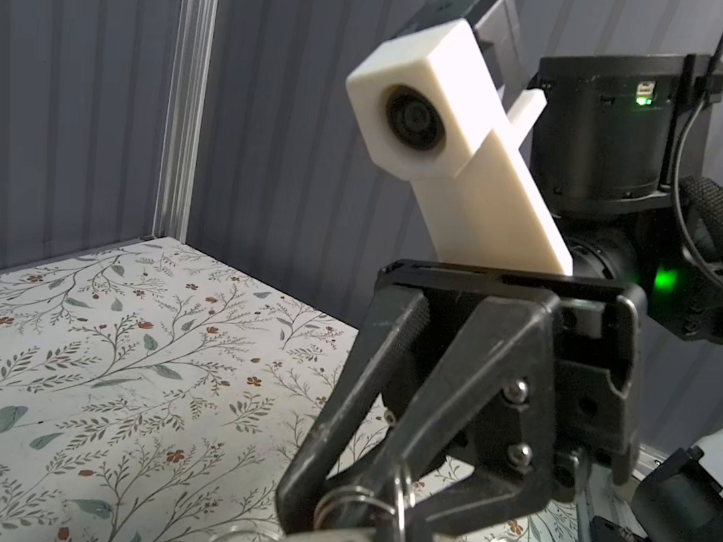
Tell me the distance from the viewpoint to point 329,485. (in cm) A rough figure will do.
13 cm

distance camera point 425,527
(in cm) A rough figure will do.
9 cm

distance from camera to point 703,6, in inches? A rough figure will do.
19 in

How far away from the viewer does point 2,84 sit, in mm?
533 mm

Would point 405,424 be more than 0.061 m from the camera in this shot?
yes

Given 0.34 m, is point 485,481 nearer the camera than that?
yes

